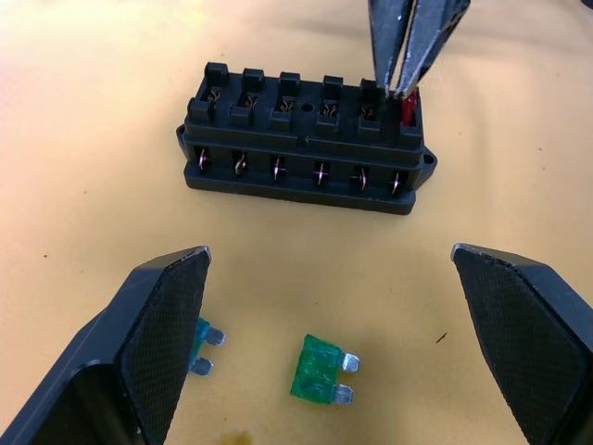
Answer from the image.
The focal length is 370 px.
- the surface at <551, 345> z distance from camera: 63 millimeters
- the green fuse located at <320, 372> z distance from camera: 108 millimeters
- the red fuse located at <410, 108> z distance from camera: 132 millimeters
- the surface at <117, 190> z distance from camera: 154 millimeters
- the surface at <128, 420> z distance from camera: 62 millimeters
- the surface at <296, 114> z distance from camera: 140 millimeters
